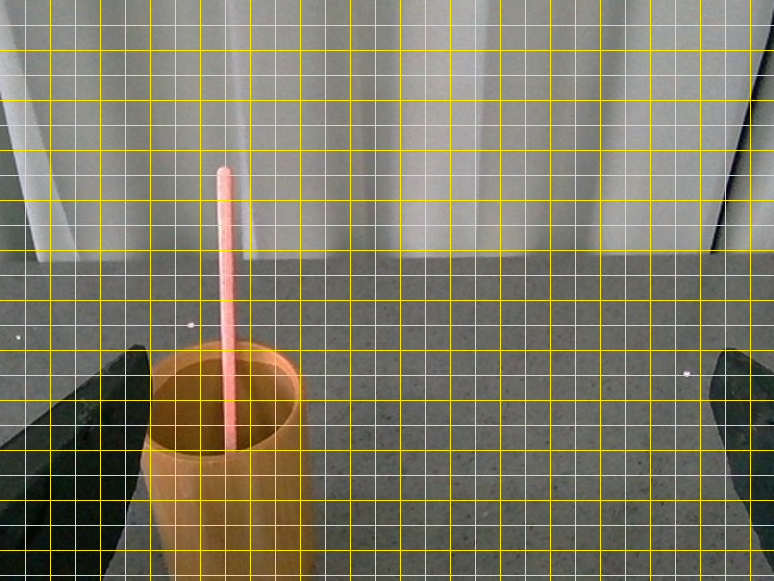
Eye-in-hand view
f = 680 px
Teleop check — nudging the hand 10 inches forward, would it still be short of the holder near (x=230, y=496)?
No.
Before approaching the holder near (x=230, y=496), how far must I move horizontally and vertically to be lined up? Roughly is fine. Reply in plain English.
To aim the arm at the holder near (x=230, y=496), jog it 3 inches left and 7 inches down.
